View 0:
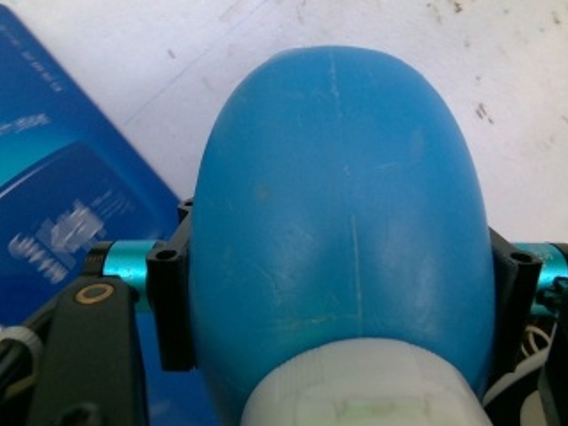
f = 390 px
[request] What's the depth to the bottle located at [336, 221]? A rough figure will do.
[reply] ~3in
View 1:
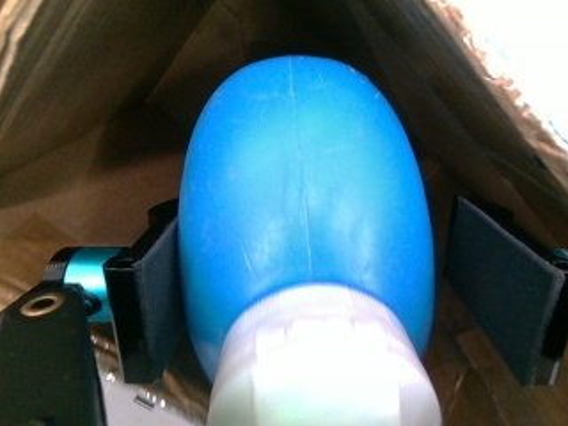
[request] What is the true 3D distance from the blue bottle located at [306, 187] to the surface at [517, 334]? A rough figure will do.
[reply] ~2in
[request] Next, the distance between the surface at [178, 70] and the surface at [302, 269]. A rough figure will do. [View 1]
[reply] ~7in
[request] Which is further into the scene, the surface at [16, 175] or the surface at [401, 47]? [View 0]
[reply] the surface at [401, 47]
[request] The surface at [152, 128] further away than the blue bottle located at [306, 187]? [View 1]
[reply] yep
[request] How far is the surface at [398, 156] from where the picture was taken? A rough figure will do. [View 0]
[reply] ~3in
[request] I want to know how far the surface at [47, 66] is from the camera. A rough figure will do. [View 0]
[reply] ~9in
